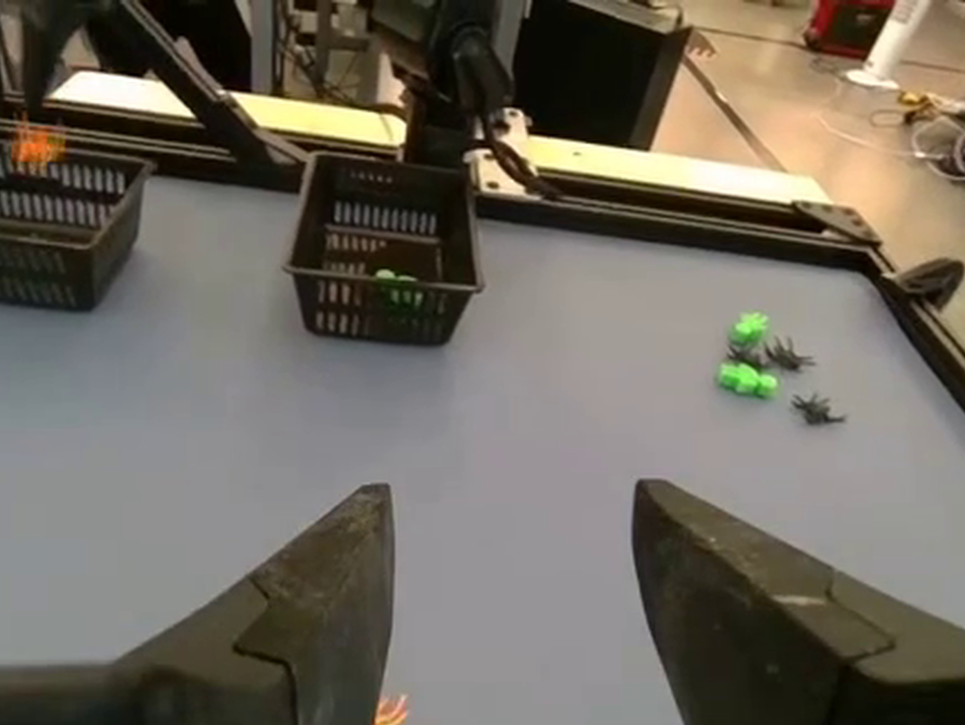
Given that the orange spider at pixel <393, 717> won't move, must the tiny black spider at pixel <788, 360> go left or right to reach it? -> left
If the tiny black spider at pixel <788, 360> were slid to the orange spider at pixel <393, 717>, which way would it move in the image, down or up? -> down
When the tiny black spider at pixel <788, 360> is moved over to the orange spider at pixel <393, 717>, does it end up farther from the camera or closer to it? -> closer
